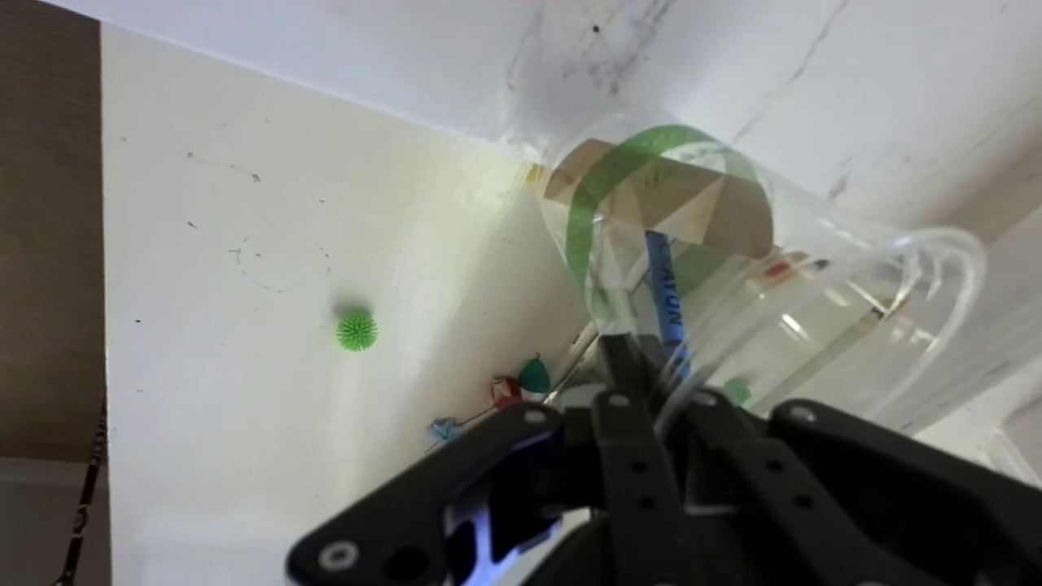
Input: Which way does the green spiky ball travel if it's shoved outward, away from the photo's middle, right or left?
Output: left
Input: Does the green spiky ball come after or before the image centre in a left-to-right scan?
Output: before
